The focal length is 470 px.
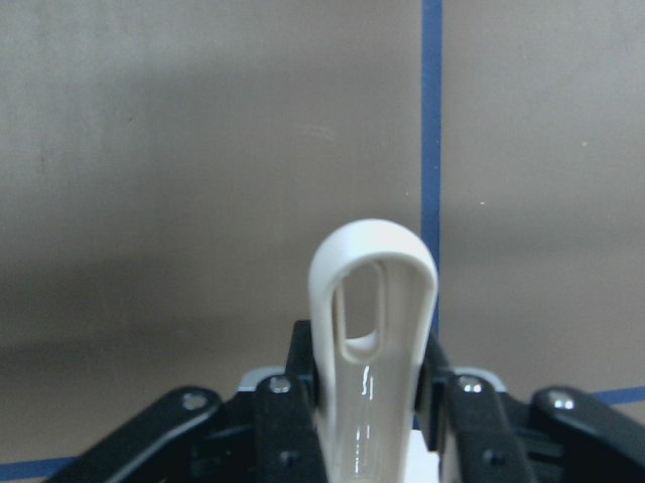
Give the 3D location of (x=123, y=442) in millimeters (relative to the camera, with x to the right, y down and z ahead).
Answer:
(-39, 39, 88)

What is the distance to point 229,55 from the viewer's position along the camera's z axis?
208 millimetres

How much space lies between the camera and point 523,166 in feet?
0.763

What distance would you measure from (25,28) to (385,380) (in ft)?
0.670

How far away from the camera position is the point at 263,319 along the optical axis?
0.744 feet

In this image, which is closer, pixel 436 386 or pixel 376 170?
pixel 436 386

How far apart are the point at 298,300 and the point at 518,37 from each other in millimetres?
165

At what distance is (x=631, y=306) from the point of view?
0.250 metres

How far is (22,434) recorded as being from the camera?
22.0 centimetres

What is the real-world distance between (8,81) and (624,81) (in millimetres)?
287

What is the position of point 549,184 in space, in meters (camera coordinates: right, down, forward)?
(0.113, -0.028, 0.236)

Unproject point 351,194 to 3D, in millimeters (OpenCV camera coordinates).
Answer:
(12, -22, 223)

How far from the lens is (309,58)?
21.2 cm

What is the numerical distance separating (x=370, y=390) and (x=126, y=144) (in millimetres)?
149

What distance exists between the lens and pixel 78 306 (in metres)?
0.215

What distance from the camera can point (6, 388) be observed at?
216 millimetres

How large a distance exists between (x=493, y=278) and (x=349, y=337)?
8.0 cm

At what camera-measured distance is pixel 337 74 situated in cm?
21.5

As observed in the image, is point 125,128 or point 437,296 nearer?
point 125,128

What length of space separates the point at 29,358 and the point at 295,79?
178 millimetres

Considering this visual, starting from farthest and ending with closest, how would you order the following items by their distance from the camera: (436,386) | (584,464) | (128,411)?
(128,411)
(436,386)
(584,464)

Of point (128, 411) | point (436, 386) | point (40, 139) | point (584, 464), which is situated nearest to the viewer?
point (584, 464)

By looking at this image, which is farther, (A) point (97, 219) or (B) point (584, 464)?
(A) point (97, 219)
